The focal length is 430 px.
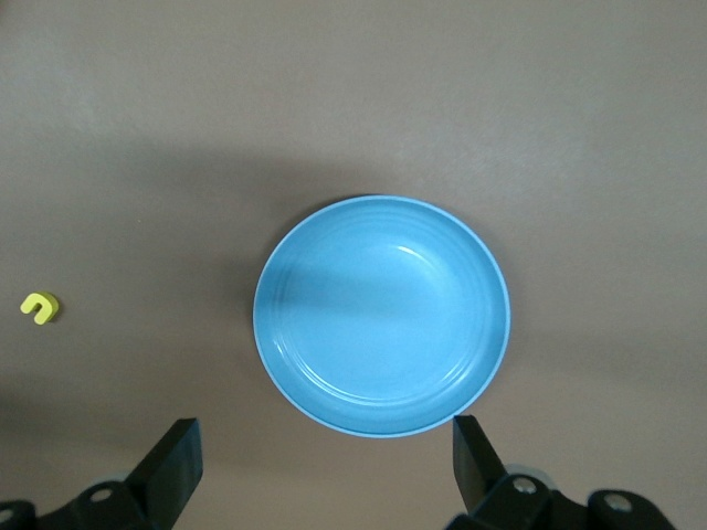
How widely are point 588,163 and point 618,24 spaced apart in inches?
3.76

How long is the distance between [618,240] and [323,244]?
0.23 metres

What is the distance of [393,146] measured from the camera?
323 mm

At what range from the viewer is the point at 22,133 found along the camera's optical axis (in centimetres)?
33.3

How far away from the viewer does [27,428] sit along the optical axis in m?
0.39

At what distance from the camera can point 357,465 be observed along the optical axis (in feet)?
1.26

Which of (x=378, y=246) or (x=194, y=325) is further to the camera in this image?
(x=194, y=325)

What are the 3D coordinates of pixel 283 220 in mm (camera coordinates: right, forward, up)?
(-57, 339, 37)

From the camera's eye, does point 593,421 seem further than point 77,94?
Yes

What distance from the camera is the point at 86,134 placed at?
0.33m

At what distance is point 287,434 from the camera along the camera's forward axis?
0.38 meters

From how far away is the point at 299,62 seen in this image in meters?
0.31

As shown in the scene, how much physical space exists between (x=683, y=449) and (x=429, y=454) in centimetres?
21.8

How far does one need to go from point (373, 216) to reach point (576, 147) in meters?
0.16

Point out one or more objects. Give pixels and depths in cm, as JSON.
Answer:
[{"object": "blue plate", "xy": [381, 314], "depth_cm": 34.7}]

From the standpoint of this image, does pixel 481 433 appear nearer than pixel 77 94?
Yes

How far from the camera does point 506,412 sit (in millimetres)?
366

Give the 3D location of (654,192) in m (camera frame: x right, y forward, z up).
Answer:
(0.226, 0.320, 0.056)
